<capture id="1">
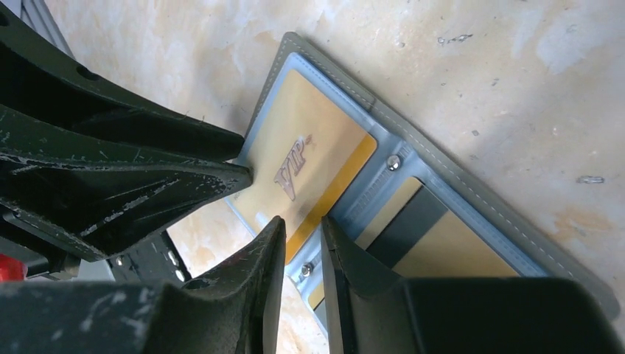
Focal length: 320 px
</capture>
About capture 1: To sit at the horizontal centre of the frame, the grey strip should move left.
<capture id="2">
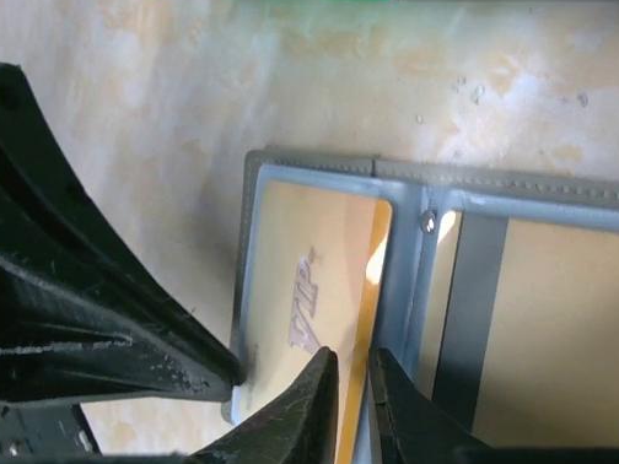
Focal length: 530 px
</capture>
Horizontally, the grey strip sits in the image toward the right.
